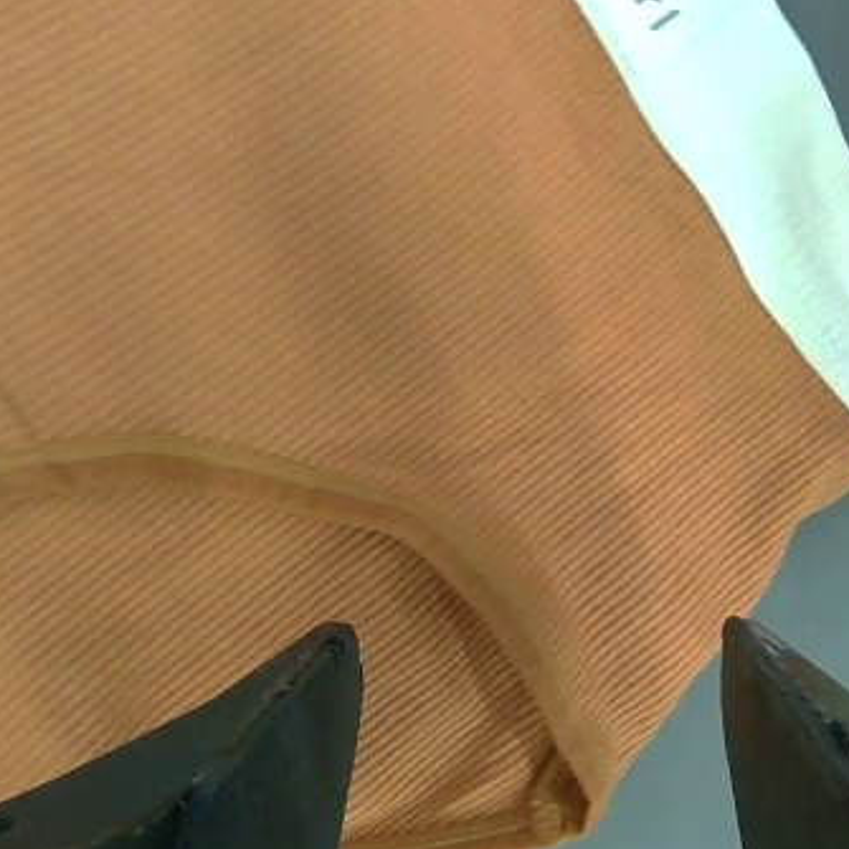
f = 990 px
Aligning the TCP with the orange cloth at pixel 204,287 requires a shift to the left.
To be level with the orange cloth at pixel 204,287, the gripper must still advance 5.4 cm.
